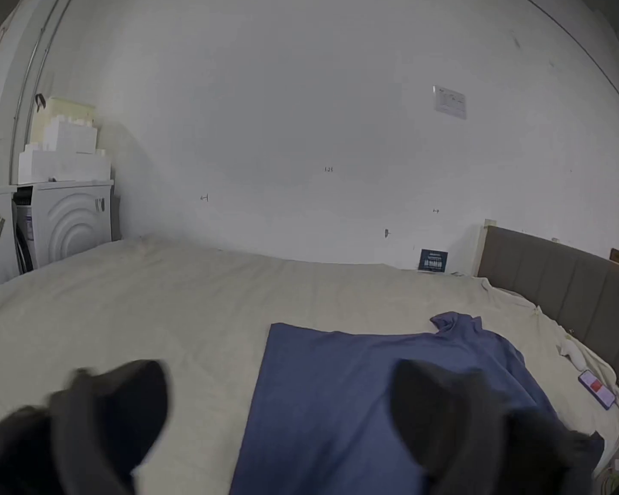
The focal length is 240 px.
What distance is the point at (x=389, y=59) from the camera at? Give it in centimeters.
roughly 103.2 centimeters
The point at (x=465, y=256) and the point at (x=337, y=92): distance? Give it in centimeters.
roughly 114.3 centimeters
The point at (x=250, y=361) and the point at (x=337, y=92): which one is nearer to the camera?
the point at (x=250, y=361)
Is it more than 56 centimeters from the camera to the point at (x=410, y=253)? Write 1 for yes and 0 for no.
1
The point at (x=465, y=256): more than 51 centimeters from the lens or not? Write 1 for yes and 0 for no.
1
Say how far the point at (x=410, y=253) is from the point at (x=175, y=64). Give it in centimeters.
roughly 174.7 centimeters
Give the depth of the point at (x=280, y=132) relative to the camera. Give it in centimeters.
roughly 113.4 centimeters
